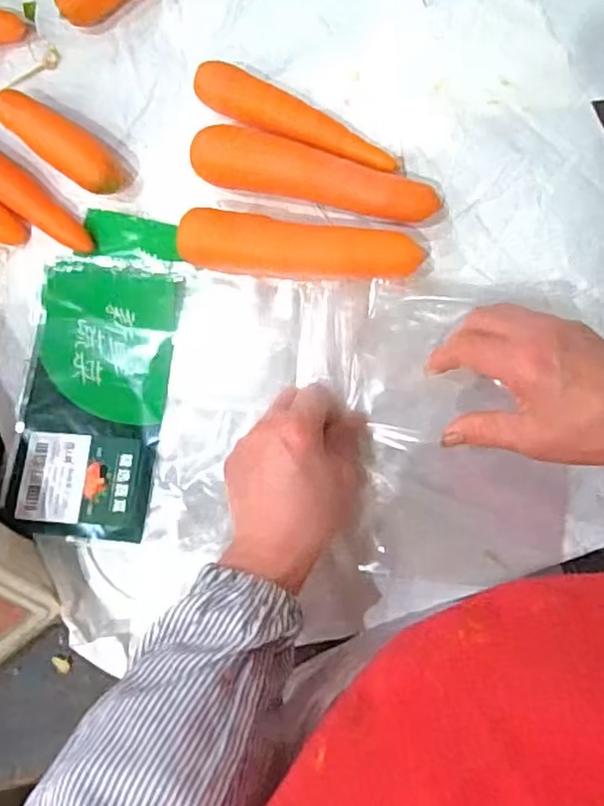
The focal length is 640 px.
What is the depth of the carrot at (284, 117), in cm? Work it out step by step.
Edges: (196, 70), (399, 173)
True span: about 16.6 cm
Span in the image = sqrt((399 - 196)^2 + (173 - 70)^2) = 228 px
Depth = focal length * true span / span in the image = 640 * 16.6 / 228 = 46.6 cm
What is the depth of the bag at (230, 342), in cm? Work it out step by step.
Edges: (0, 491), (569, 491)
True span: about 39.7 cm
Span in the image = 569 - 0 = 569 px
Depth = focal length * true span / span in the image = 640 * 39.7 / 569 = 44.7 cm
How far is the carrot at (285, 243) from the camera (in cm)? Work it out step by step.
Edges: (176, 234), (424, 262)
True span: about 17.6 cm
Span in the image = sqrt((424 - 176)^2 + (262 - 234)^2) = 250 px
Depth = focal length * true span / span in the image = 640 * 17.6 / 250 = 45.1 cm
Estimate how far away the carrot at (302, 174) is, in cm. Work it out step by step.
Edges: (190, 149), (441, 199)
True span: about 18.1 cm
Span in the image = sqrt((441 - 190)^2 + (199 - 149)^2) = 256 px
Depth = focal length * true span / span in the image = 640 * 18.1 / 256 = 45.2 cm
